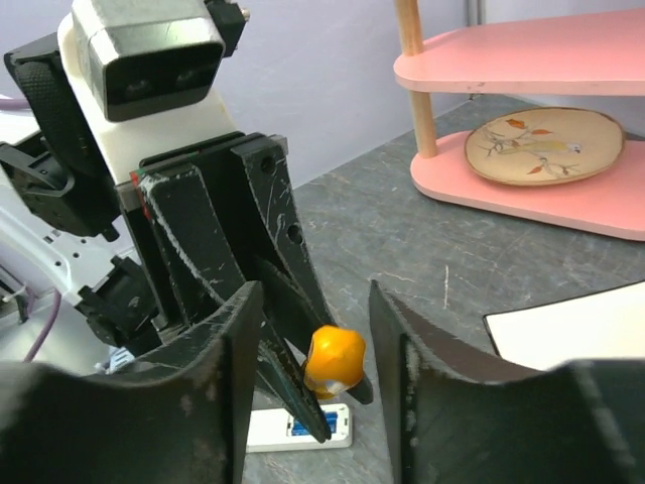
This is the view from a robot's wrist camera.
What's the z-distance of the patterned plate at [546, 144] from the camera? I need it in m. Digits only.
0.559
Measure how far the spot at pixel [595, 115] and the patterned plate at [546, 144] are from each other. I need it in m. Digits only.
0.074
the depth at the spot at pixel [440, 350]? I need it in m. Digits only.
0.089
how far past the spot at pixel [595, 115] is the spot at pixel [356, 80], depth-wise
I need it in m. Digits only.
0.222
Need the farther of the spot at pixel [214, 236] and the spot at pixel [71, 338] from the camera.
spot at pixel [71, 338]
What's nearer the camera in this picture, the spot at pixel [571, 77] or the spot at pixel [122, 102]?
spot at pixel [122, 102]
